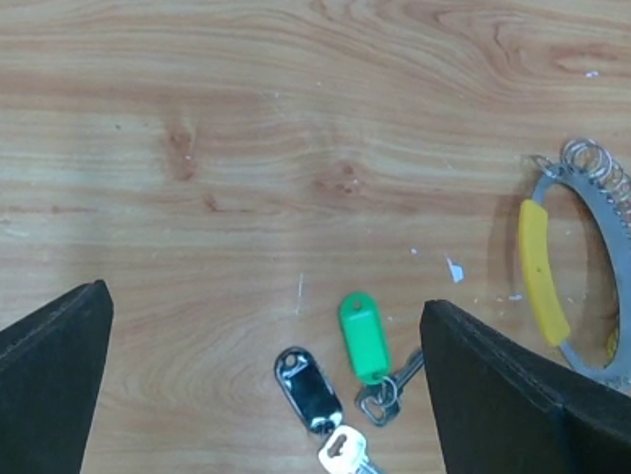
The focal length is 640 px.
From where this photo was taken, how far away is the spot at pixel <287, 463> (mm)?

328

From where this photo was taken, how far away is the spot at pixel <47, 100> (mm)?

302

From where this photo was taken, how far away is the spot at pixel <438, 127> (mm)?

372

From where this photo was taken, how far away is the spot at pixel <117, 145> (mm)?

311

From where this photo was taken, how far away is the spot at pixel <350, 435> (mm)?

338

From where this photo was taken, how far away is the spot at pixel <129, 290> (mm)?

308

